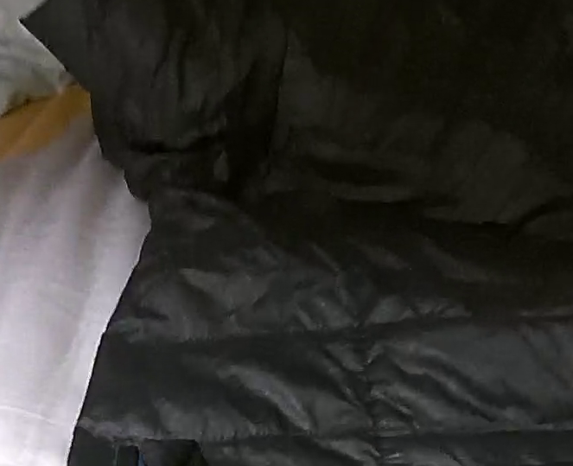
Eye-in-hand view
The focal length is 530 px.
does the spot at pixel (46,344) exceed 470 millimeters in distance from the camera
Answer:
no
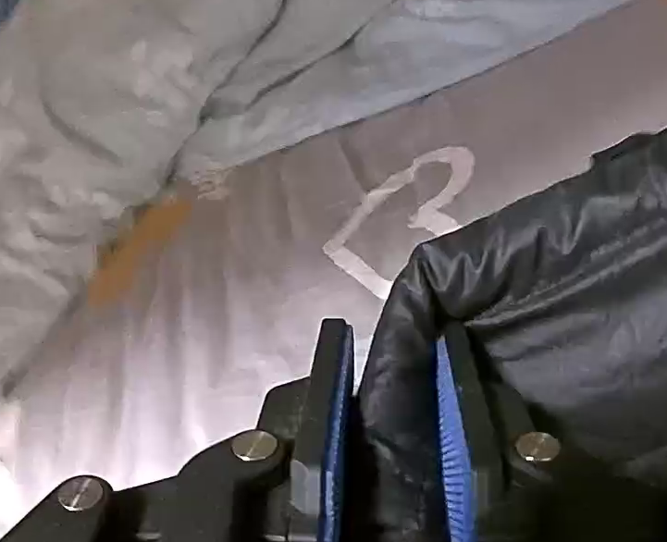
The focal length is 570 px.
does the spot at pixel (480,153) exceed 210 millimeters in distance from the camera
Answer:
yes
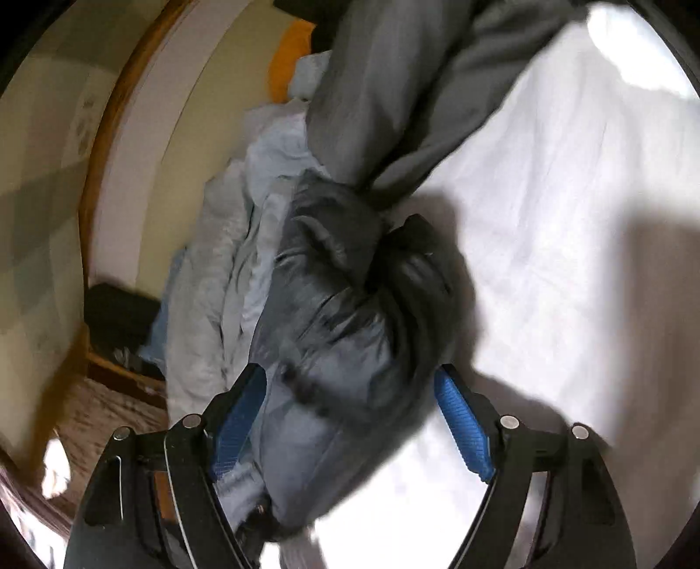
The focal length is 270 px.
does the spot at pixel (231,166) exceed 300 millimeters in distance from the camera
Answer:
yes
